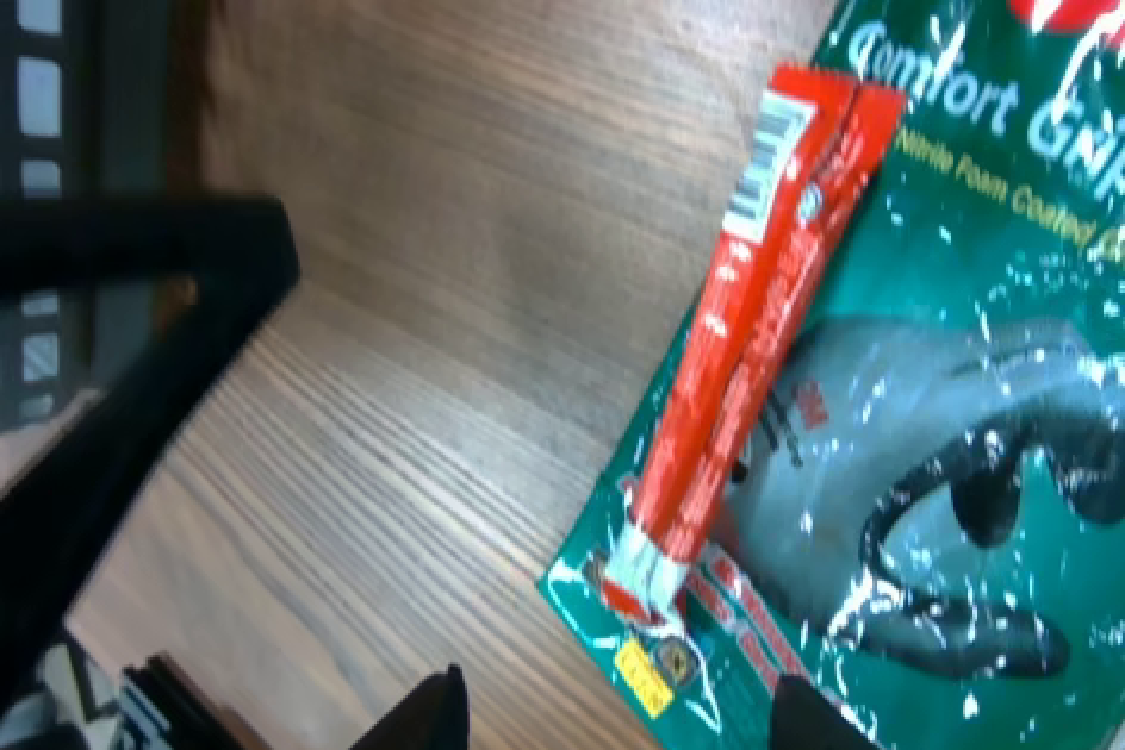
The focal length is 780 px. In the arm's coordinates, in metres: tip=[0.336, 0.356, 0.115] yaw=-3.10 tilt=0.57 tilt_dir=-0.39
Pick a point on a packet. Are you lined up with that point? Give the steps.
Packet: at (1066, 427)
Where the gripper would land: (835, 504)
Gap right in the image ~ 0.045 m
Gap up in the image ~ 0.025 m
Image right, in the arm's axes = (cos(yaw), sin(yaw)) = (cos(-3.10), sin(-3.10)) = (-0.999, -0.042)
Image up, in the arm's axes = (-sin(yaw), cos(yaw)) = (0.042, -0.999)
Move = gap right * image right + gap up * image up = 0.045 * (-0.999, -0.042) + 0.025 * (0.042, -0.999) = (-0.044, -0.027) m
New position = tip + move = (0.336, 0.356) + (-0.044, -0.027) = (0.292, 0.329) m
Length of the move = sqrt((-0.044)**2 + (-0.027)**2) = 0.052 m
Lined up (within 0.02 m)? 0.052 >= 0.02, so no
